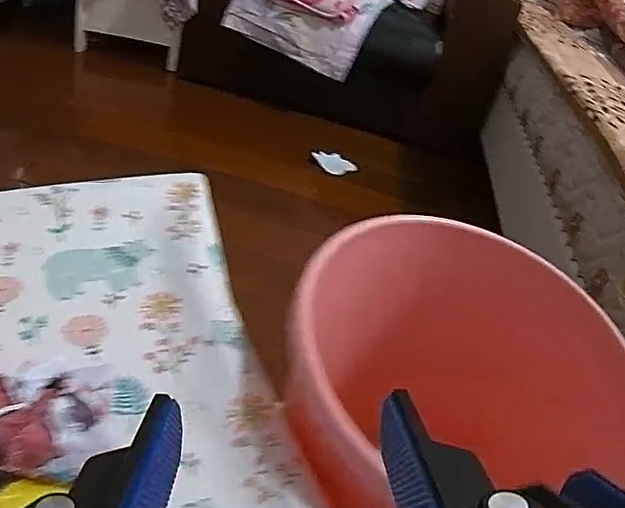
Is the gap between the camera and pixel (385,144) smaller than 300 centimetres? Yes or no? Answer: yes
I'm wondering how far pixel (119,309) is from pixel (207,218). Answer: 9.1 centimetres
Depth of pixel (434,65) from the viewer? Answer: 140.2 centimetres
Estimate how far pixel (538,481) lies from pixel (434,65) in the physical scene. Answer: 127.8 centimetres
